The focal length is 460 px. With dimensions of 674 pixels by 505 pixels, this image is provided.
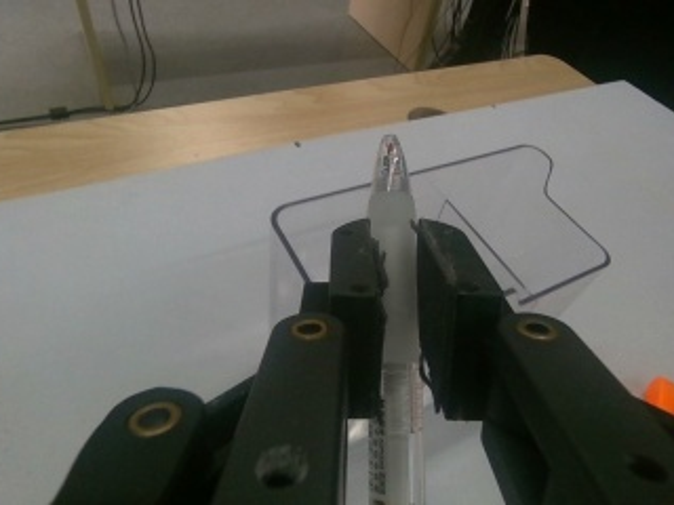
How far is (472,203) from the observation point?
8.36 inches

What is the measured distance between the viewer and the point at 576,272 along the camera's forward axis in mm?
196

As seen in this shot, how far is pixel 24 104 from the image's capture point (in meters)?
1.410

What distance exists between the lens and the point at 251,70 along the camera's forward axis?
1.686 meters

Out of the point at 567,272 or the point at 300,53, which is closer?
the point at 567,272

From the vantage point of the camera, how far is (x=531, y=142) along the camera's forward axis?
1.295 ft

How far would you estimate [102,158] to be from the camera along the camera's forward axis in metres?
0.336

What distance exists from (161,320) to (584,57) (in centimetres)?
123.4

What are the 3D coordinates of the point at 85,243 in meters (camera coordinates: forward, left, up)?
(0.259, 0.142, 0.005)

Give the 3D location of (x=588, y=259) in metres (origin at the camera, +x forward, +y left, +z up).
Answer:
(0.190, -0.106, -0.003)

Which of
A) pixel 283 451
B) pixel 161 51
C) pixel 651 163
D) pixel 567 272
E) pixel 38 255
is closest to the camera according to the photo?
pixel 283 451

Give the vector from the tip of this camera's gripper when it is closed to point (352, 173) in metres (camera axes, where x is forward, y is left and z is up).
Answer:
(0.220, 0.001, 0.064)

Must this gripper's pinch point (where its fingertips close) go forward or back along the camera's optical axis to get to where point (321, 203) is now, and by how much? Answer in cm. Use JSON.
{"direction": "forward", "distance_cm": 4.9}

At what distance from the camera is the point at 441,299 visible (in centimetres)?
8.3

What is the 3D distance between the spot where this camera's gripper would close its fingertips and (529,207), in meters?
0.128

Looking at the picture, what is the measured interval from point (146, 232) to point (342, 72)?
165.9 centimetres

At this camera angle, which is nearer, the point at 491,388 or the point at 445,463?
the point at 491,388

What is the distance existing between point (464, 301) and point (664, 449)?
0.110 ft

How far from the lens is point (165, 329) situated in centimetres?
23.1

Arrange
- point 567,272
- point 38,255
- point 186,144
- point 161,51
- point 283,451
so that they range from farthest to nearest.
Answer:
point 161,51, point 186,144, point 38,255, point 567,272, point 283,451

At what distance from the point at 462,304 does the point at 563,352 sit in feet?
0.055

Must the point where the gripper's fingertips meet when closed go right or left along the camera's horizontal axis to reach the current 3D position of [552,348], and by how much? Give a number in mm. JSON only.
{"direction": "right", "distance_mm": 19}

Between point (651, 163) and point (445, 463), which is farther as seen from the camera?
point (651, 163)

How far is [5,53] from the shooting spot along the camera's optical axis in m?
1.583

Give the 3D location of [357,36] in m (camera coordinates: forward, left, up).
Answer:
(2.003, -0.089, 0.953)

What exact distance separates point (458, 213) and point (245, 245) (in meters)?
0.128
